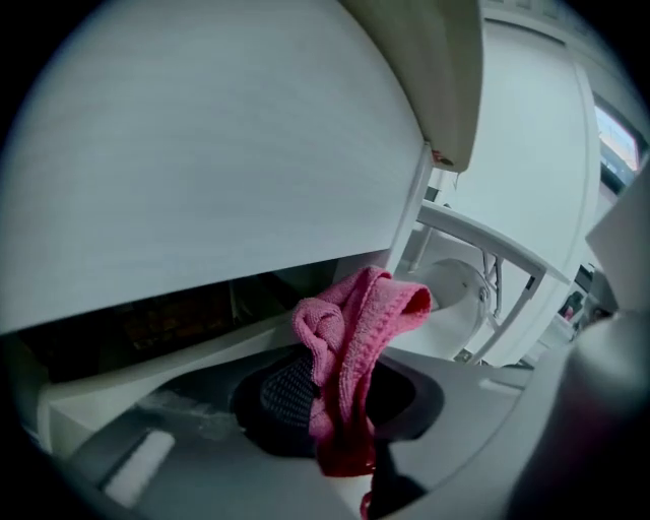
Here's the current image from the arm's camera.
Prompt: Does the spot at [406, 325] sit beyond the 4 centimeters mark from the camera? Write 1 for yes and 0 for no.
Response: 1

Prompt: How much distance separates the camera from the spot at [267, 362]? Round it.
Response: 7 centimeters.

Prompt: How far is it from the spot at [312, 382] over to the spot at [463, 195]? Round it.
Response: 105 centimeters.

